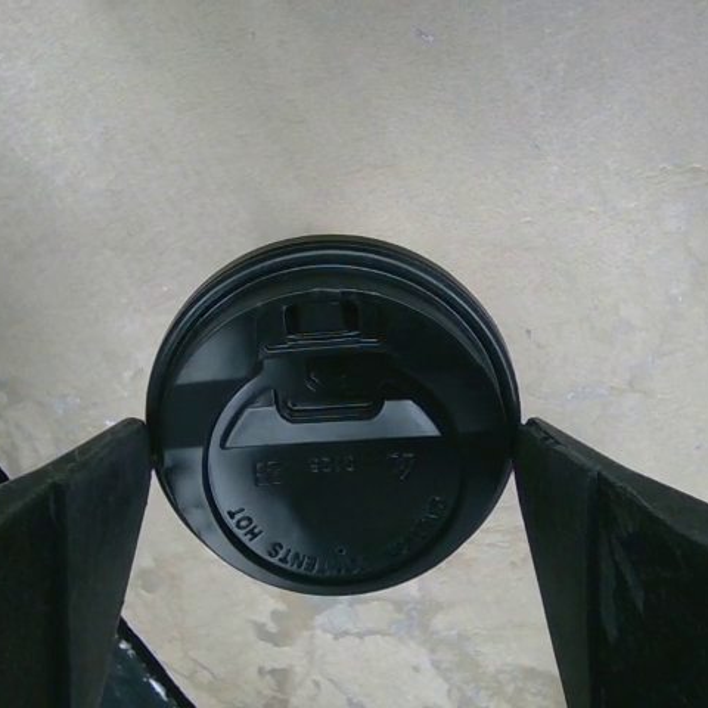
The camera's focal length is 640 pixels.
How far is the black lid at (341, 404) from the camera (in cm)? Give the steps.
Physical size ≈ 8.4 cm
Edge pixels: (204, 542), (461, 285)
Size in the image = sqrt((461 - 204)^2 + (542 - 285)^2) = 363 px
Depth = focal length * physical size / size in the image = 640 * 8.4 / 363 = 14.8 cm
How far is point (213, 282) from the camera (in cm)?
14.3
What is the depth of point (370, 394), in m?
0.141
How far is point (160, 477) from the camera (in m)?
0.149
